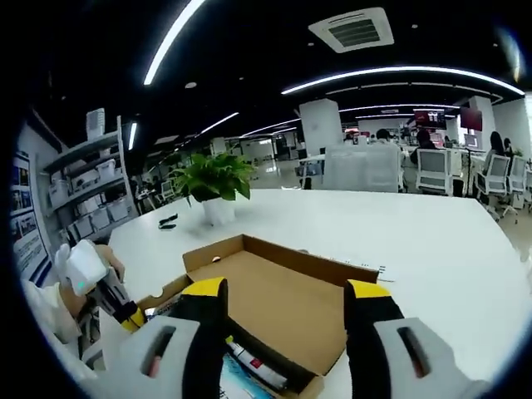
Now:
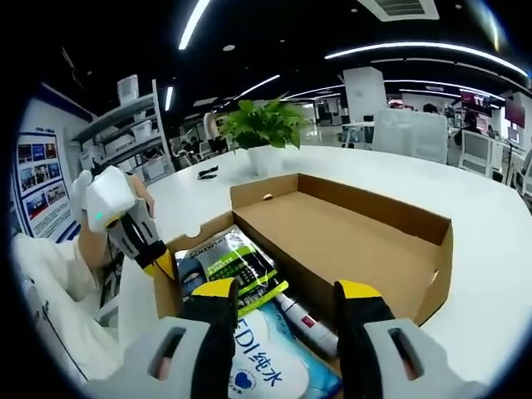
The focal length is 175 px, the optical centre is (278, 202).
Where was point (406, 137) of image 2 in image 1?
[360, 170]
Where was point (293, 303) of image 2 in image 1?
[242, 350]
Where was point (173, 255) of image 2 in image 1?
[143, 312]
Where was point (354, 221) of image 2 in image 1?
[290, 280]
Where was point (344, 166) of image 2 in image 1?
[294, 211]
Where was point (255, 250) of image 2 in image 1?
hidden
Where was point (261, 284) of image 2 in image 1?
hidden
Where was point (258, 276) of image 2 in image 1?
hidden
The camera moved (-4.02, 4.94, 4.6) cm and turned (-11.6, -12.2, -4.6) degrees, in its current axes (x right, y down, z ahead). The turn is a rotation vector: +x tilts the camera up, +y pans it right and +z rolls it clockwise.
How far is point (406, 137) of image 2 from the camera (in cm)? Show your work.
Same point in image 1: (360, 170)
Lens distortion: too large to triangulate
Estimated depth: about 69.9 cm
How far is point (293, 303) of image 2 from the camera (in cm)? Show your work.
Same point in image 1: (242, 350)
Lens distortion: too large to triangulate
Estimated depth: about 17.7 cm
